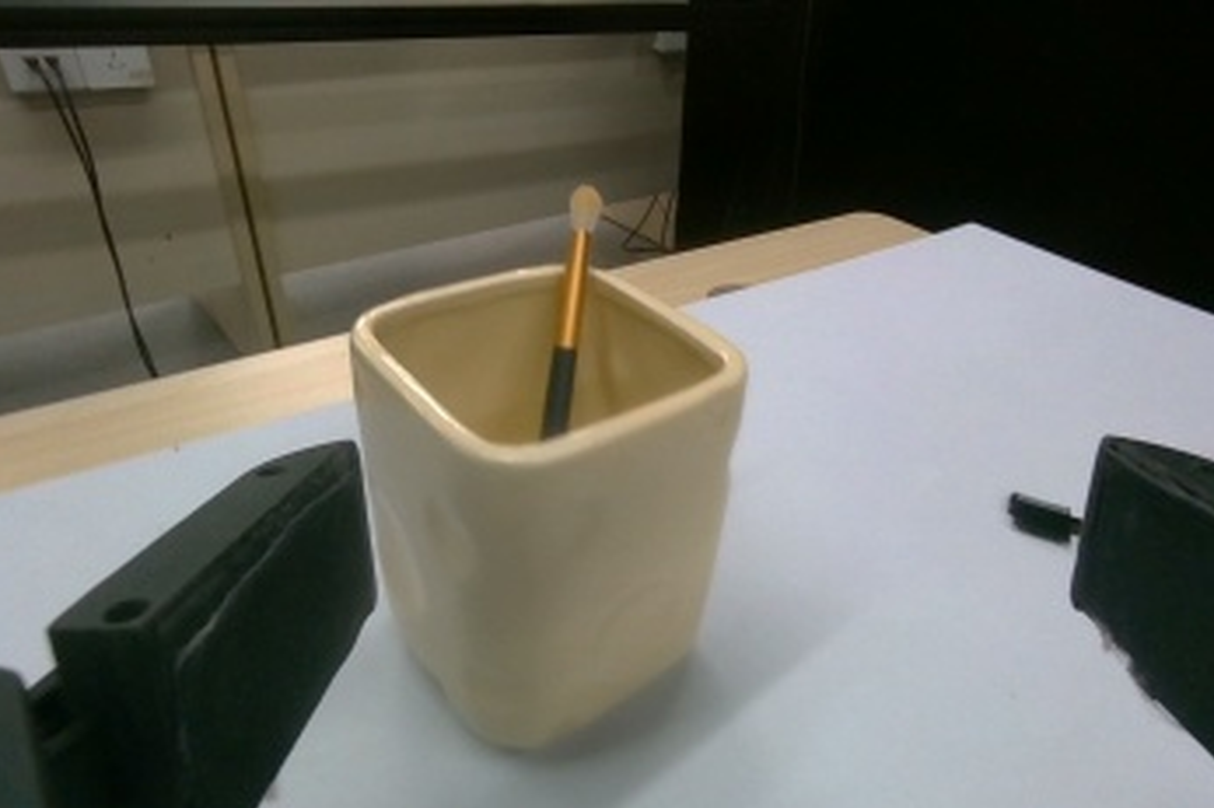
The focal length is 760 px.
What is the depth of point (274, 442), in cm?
32.5
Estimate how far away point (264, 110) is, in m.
1.26
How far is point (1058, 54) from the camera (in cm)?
103.6
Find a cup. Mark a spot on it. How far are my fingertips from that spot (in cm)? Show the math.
Where the fingertips would meet: pixel (709, 470), depth ~ 11.4 cm
Cup: pixel (551, 508), depth ~ 16.2 cm
Forward = object depth - fingertip depth = 16.2 - 11.4 = 4.8 cm
Right of the fingertips ~ -3.0 cm
Down from the fingertips ~ 1.2 cm
Total distance = sqrt(forward**2 + right**2 + down**2) = sqrt(4.8**2 + (-3.0)**2 + 1.2**2) = 5.8 cm
